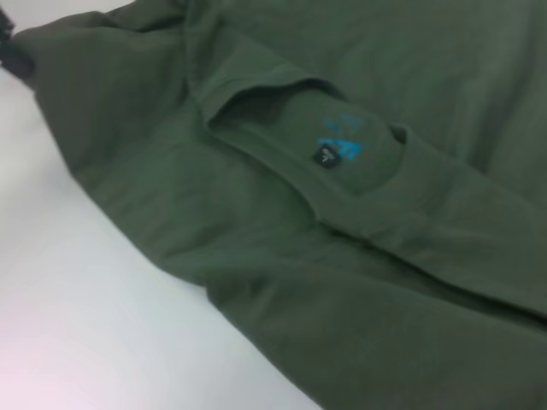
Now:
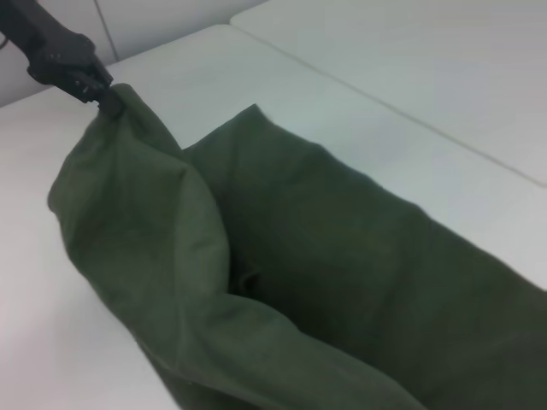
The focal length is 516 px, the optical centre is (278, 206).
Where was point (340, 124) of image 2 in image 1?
out of view
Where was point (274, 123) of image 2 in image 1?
out of view
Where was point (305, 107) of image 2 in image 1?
out of view
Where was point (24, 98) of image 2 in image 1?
out of view
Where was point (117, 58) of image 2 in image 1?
out of view
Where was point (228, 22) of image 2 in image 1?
out of view
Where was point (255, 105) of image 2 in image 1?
out of view
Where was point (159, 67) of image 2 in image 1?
out of view
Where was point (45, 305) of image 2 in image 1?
out of view
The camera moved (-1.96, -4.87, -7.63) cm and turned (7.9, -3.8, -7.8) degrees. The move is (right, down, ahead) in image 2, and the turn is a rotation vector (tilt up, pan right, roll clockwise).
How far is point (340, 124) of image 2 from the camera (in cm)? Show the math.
Match in image 1: out of view, so can't triangulate
Estimated depth ≈ 61.4 cm
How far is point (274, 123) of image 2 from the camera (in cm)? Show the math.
Match in image 1: out of view, so can't triangulate
Estimated depth ≈ 63.6 cm
